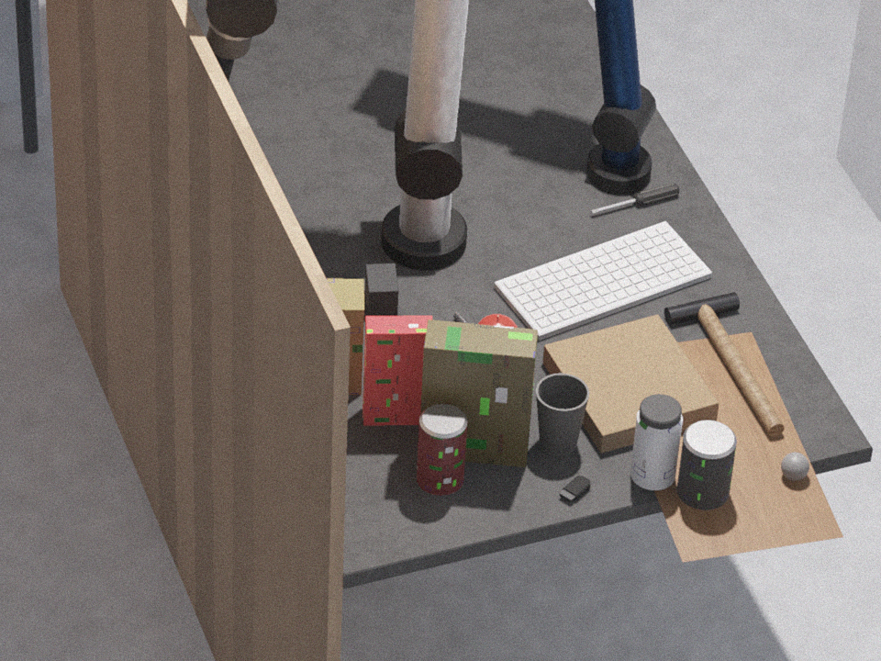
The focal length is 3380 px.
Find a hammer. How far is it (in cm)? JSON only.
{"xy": [728, 351], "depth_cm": 489.3}
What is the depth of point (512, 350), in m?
4.602
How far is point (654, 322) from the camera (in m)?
4.914
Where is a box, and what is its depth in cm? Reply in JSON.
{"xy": [393, 369], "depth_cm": 471.3}
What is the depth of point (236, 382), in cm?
484.1
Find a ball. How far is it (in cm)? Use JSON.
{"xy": [795, 466], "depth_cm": 471.3}
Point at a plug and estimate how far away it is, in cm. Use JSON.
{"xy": [575, 488], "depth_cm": 469.4}
